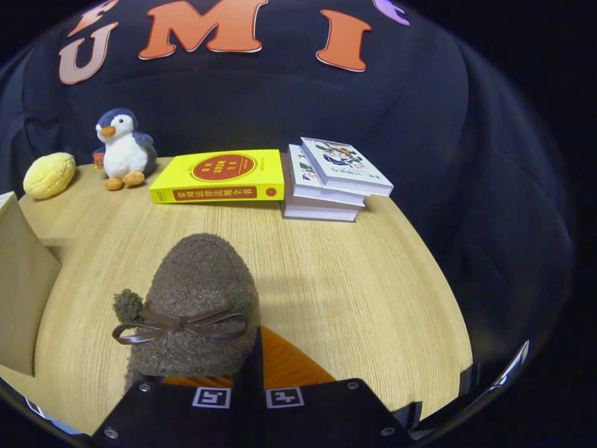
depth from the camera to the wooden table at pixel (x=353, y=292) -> The wooden table at pixel (x=353, y=292) sits about 31.8cm away.
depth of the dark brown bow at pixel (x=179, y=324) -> The dark brown bow at pixel (x=179, y=324) sits about 9.3cm away.
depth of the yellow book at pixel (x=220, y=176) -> The yellow book at pixel (x=220, y=176) sits about 40.1cm away.
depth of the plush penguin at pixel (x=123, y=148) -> The plush penguin at pixel (x=123, y=148) sits about 36.6cm away.
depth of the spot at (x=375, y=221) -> The spot at (x=375, y=221) sits about 47.5cm away.
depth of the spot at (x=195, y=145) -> The spot at (x=195, y=145) sits about 62.2cm away.
